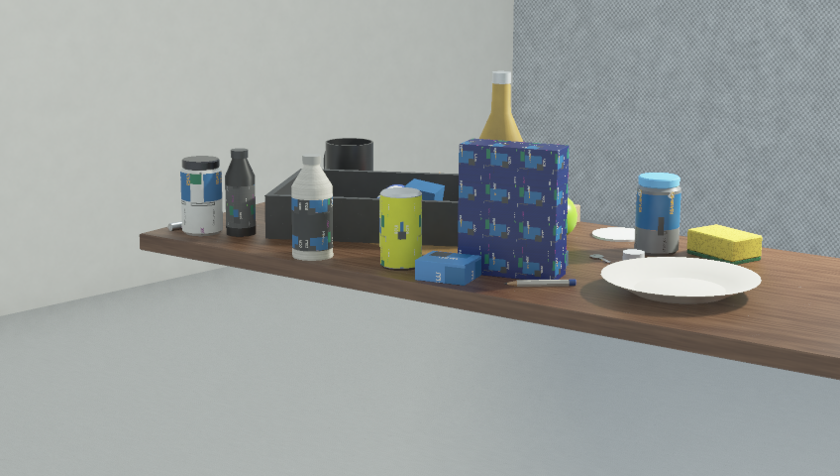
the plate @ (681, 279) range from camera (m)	2.34
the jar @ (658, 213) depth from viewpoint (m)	2.48
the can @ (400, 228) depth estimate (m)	2.38
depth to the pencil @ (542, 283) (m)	2.31
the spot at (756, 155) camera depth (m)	5.97
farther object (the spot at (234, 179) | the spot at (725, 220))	spot at (725, 220)
